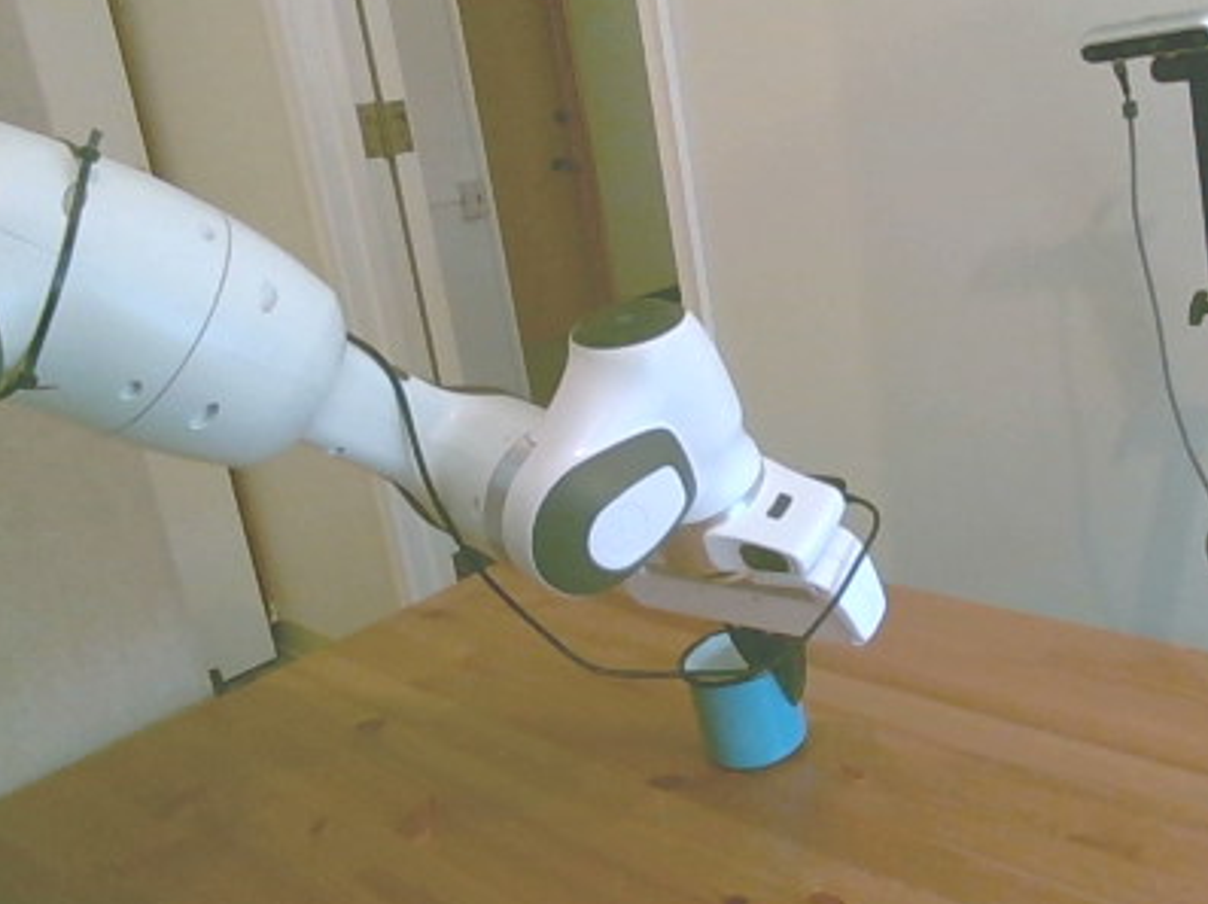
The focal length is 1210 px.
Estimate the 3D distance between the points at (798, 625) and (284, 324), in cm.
41.0
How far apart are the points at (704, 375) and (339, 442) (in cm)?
20.9
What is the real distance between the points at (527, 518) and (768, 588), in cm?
20.1
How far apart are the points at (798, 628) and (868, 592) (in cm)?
6.2
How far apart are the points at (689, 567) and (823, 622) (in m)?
0.096
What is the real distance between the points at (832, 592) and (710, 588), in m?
0.110
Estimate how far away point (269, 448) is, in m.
0.543
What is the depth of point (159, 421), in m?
0.502
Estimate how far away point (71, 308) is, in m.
0.455
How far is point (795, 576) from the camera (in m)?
0.755
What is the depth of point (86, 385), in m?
0.473
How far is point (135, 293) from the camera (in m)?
0.468
